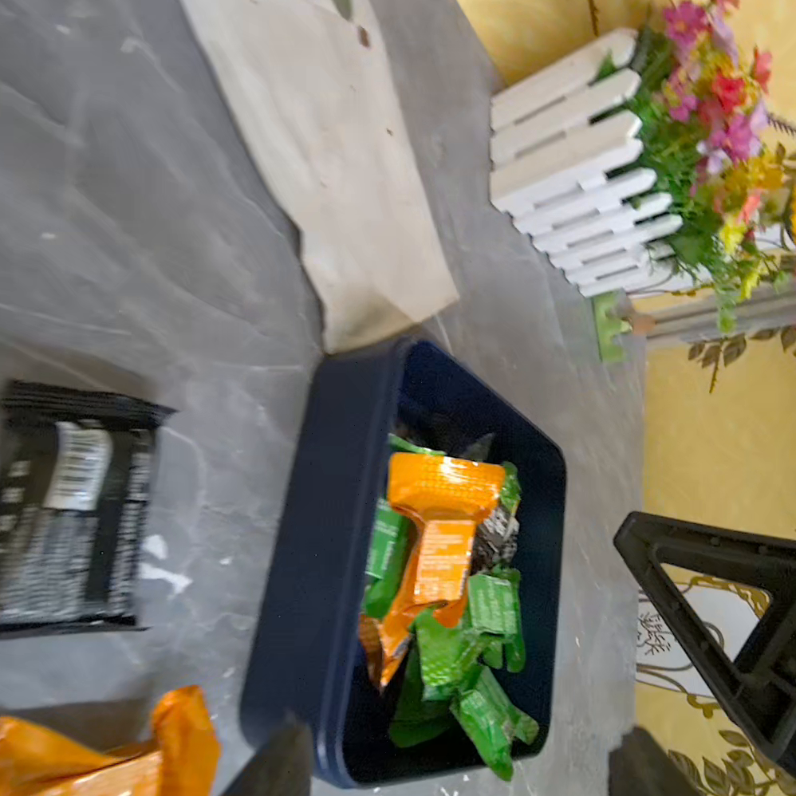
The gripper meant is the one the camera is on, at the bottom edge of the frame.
How far ahead of your fingertips is the black packet located at (57, 579), counting only the way the gripper faces (cm)?
Answer: About 7.0cm.
Is the navy storage box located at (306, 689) sitting left or right of the fingertips?
Answer: Left.
How far apart sideways are the gripper tips and the green packet located at (492, 722), and in what direction (cm)?
Answer: 2.2cm to the right.
